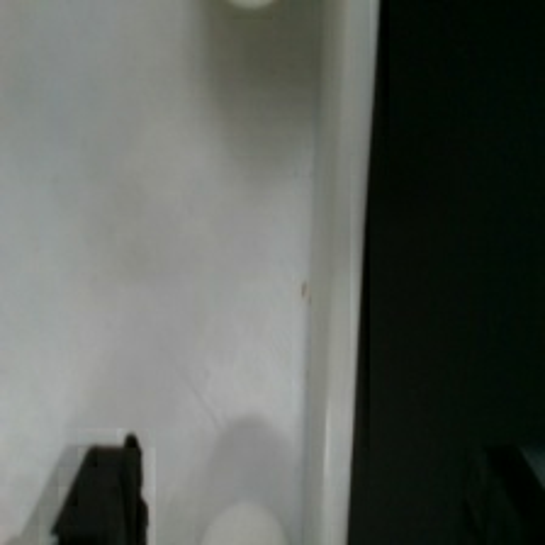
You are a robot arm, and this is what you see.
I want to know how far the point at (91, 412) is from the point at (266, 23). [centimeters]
8.5
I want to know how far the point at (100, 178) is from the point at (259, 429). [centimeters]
6.5
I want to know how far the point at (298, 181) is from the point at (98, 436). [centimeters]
7.7
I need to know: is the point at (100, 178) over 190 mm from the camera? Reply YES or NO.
NO
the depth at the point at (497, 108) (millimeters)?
115
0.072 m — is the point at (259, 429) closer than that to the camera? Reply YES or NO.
NO
